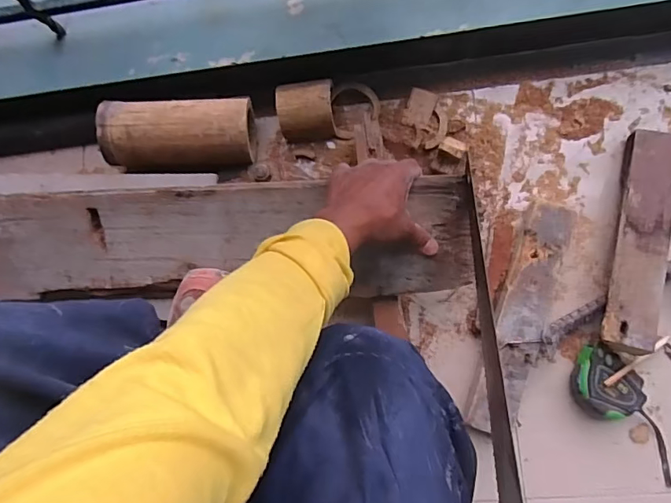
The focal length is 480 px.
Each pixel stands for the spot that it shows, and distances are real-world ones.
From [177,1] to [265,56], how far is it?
0.147 m

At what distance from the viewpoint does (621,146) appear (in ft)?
2.134

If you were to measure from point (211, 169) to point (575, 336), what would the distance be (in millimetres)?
533

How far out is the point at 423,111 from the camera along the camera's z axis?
0.675 m

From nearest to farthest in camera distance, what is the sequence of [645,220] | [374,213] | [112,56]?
[374,213] → [645,220] → [112,56]

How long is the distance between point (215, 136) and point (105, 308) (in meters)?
0.281

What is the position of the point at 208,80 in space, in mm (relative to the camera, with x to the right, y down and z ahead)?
(-180, -242, 680)

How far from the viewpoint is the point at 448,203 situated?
532 mm

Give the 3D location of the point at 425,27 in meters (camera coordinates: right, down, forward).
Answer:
(0.116, -0.289, 0.621)

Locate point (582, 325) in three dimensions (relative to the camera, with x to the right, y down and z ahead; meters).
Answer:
(0.322, 0.097, 0.623)

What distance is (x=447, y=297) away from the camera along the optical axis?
0.653m

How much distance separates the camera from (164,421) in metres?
0.233

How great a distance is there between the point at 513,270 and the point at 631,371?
0.181 metres

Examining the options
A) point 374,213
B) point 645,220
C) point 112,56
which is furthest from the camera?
point 112,56

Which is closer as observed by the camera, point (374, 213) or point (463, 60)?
point (374, 213)

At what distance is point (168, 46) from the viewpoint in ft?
2.165

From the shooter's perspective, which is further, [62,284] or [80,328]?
[62,284]

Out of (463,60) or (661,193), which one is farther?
(463,60)

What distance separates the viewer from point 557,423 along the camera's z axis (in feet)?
2.018

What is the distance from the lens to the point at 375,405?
388 mm

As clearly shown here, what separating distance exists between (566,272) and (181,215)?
0.502 meters

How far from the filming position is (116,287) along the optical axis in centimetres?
63.1

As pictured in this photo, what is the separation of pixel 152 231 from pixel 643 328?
1.960 feet
